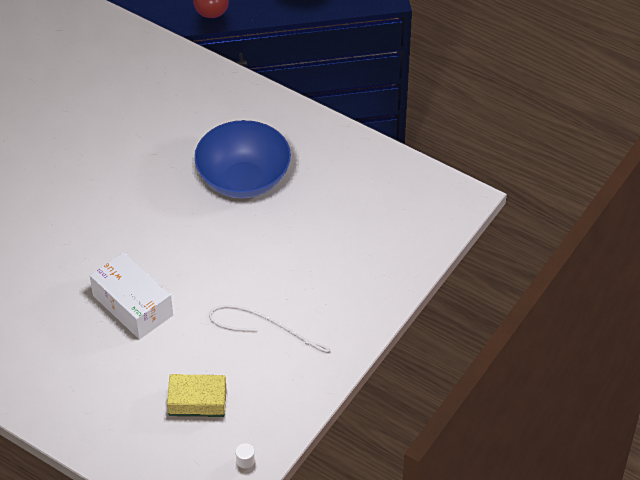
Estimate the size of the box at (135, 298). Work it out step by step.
Physical size ≈ 13.8 cm
Opposite edges: (102, 267), (161, 323)
Size in the image = √((161 - 102)² + (323 - 267)²) = 81 px
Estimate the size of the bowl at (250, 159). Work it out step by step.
Physical size ≈ 17.0 cm
Opposite edges: (194, 159), (290, 159)
Size in the image = 290 - 194 = 96 px
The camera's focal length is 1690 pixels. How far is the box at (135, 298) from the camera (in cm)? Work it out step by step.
Distance = focal length · physical size / size in the image = 1690 · 13.8 / 81 = 287.9 cm
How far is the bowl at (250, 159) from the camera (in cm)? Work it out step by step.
Distance = focal length · physical size / size in the image = 1690 · 17.0 / 96 = 299.3 cm
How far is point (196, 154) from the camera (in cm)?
299.1
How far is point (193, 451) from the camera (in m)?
2.675
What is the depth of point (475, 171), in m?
4.156
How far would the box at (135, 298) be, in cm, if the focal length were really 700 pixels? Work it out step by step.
Distance = focal length · physical size / size in the image = 700 · 13.8 / 81 = 119.3 cm
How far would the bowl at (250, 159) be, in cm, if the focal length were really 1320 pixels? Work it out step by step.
Distance = focal length · physical size / size in the image = 1320 · 17.0 / 96 = 233.8 cm
